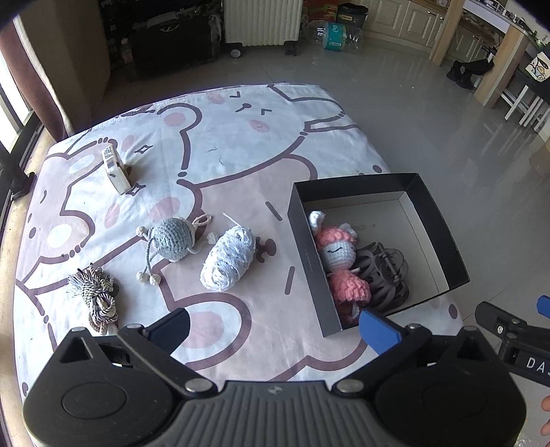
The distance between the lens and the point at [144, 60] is seven hundred forty-two millimetres.
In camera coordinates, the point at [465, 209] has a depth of six hundred thirty-four millimetres.
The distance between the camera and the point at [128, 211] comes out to three hundred forty-four millimetres.
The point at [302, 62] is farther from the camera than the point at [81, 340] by eight hundred fifty-six millimetres.
